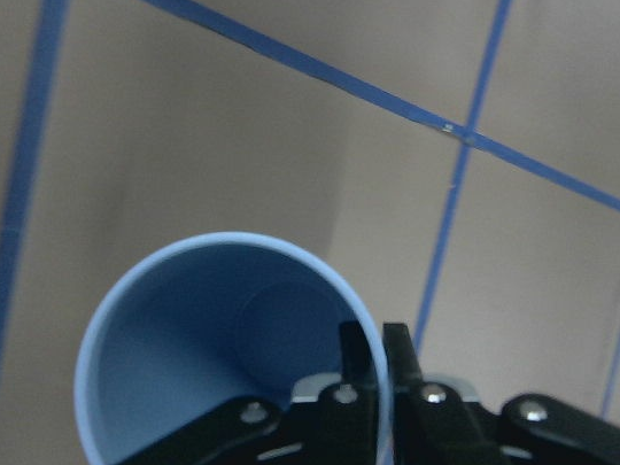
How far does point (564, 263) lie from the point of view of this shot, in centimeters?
42
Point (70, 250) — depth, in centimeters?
25
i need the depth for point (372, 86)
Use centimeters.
31
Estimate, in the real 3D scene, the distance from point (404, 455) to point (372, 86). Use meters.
0.23
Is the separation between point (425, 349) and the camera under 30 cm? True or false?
false
